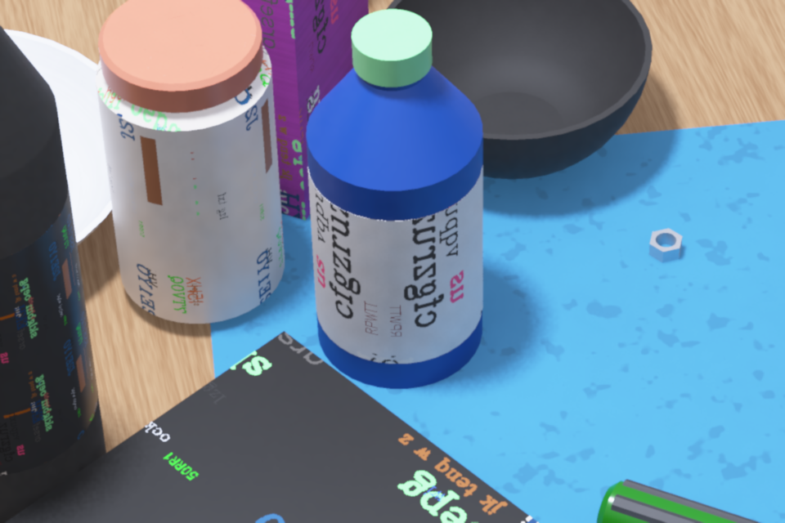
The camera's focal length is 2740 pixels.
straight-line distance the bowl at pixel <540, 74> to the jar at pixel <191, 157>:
9.0 inches
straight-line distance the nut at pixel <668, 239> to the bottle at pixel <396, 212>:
6.7 inches
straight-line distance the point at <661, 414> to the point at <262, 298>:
6.8 inches
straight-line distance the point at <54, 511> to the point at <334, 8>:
9.8 inches
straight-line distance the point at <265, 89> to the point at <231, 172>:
1.4 inches
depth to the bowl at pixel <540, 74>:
48.9 inches
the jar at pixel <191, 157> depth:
42.1 inches
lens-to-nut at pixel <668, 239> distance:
46.0 inches
